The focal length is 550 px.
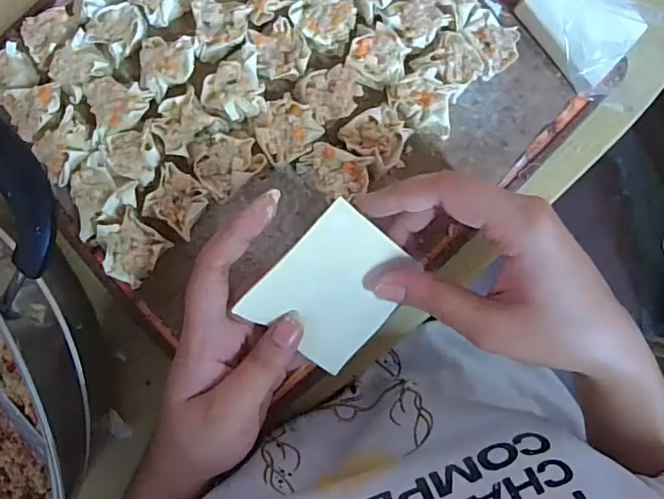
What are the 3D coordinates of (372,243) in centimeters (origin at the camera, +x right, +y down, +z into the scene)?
(2.0, -0.3, 26.4)

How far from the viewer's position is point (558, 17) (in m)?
0.311

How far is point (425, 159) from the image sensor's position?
332 mm

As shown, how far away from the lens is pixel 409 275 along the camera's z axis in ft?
0.851

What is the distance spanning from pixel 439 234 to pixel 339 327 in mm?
91

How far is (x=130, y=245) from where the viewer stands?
29.2cm

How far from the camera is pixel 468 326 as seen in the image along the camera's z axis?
24.8 centimetres

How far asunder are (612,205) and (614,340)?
56.89 inches

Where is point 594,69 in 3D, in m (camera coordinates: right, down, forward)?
(0.177, -0.117, 0.322)

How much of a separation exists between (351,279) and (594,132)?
218 millimetres

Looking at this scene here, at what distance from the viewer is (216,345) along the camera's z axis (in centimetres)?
26.2

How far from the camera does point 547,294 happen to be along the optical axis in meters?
0.234

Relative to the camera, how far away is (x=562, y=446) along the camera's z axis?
0.251 meters

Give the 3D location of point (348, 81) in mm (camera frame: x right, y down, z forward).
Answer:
(10, -95, 302)

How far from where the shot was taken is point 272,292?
0.263 meters

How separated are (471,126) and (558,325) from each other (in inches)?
6.00
